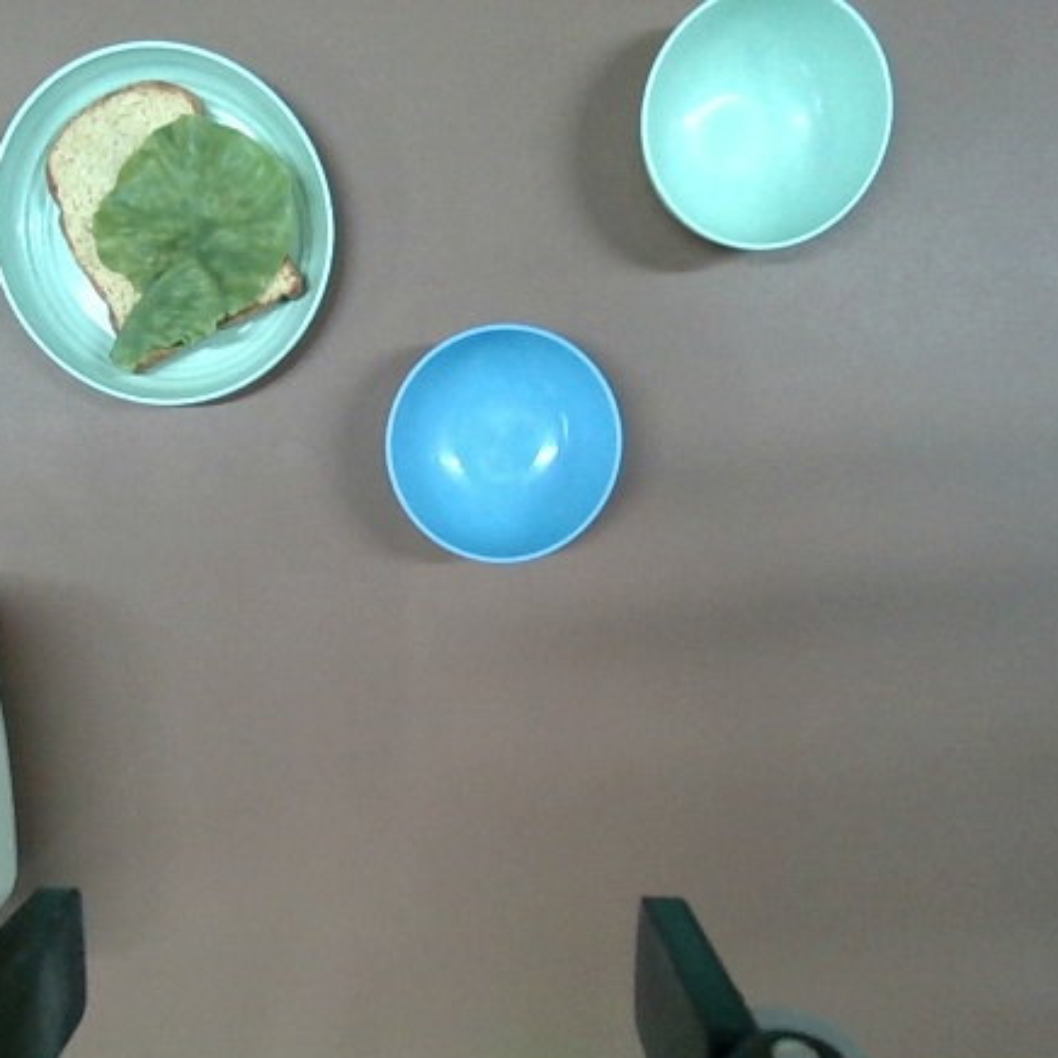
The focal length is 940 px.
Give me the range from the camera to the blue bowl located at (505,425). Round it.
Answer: Maybe 23 in.
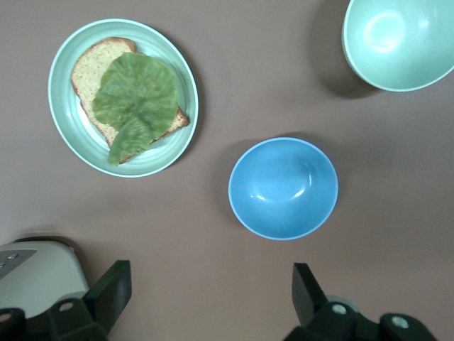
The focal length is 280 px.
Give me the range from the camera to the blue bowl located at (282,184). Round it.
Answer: Maybe 15 in.
